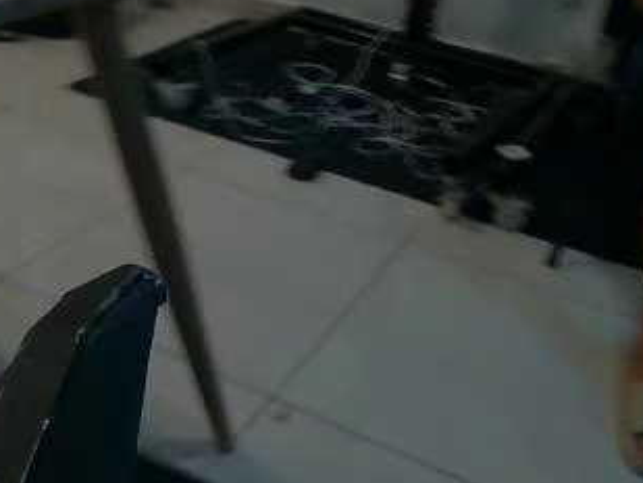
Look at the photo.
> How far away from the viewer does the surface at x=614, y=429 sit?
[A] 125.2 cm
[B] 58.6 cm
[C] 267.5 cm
[A]
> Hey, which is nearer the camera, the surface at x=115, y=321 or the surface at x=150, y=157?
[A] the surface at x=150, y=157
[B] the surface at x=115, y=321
[B]
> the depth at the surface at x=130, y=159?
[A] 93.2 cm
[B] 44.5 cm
[A]
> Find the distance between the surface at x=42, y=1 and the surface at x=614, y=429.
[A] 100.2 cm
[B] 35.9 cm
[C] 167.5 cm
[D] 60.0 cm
[A]
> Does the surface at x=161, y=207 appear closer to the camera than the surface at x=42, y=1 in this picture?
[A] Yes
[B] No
[B]
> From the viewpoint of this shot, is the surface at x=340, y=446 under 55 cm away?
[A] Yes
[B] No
[B]
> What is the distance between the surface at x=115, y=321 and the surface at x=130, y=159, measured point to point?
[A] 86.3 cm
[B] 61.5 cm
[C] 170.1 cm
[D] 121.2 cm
[A]
